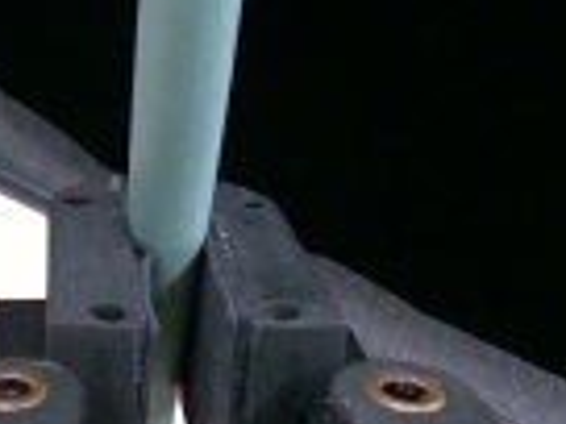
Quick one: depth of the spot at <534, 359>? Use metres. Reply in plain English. 1.57 meters.
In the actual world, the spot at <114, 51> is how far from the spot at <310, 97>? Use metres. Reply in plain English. Around 0.36 meters, point to point.
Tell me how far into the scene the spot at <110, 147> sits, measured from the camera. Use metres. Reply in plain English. The spot at <110, 147> sits about 1.63 meters away.
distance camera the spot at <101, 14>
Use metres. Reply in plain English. Roughly 1.47 meters.
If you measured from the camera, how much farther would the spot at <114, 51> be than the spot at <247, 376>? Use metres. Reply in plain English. Something like 1.42 meters.
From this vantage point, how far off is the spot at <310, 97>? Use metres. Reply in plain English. 1.38 meters or so.
